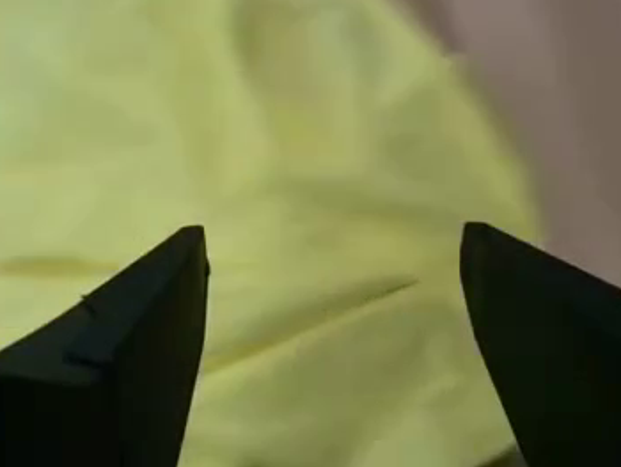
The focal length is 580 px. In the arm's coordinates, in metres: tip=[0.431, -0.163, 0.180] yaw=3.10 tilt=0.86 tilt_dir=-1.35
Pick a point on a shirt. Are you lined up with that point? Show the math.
Shirt: at (167, 146)
Going straight down, the gripper lands at: (423, 369)
Error right in the picture ~ -0.124 m
Error up in the picture ~ 0.117 m
Picture right, in the arm's axes = (cos(yaw), sin(yaw)) = (cos(3.10), sin(3.10)) = (-0.999, 0.042)
Picture up, in the arm's axes = (-sin(yaw), cos(yaw)) = (-0.042, -0.999)
Move = error right * picture right + error up * picture up = -0.124 * (-0.999, 0.042) + 0.117 * (-0.042, -0.999) = (0.119, -0.122) m
New position = tip + move = (0.431, -0.163) + (0.119, -0.122) = (0.550, -0.285) m
Distance to move = sqrt(0.119**2 + (-0.122)**2) = 0.170 m
Lined up (within 0.02 m)? 0.170 >= 0.02, so no
